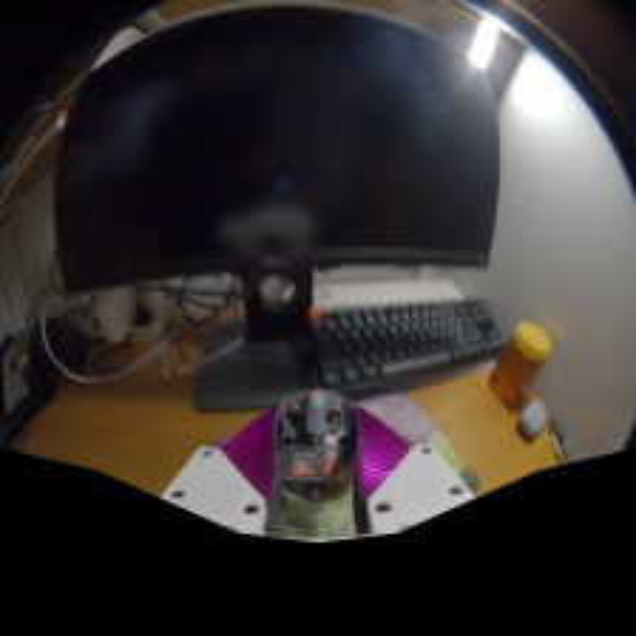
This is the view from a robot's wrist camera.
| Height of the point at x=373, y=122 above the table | 0.325 metres. |
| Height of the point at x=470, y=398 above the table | 0.000 metres. |
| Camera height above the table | 0.273 metres. |
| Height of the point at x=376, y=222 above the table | 0.225 metres. |
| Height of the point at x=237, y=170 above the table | 0.272 metres. |
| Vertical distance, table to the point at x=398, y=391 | 0.000 metres. |
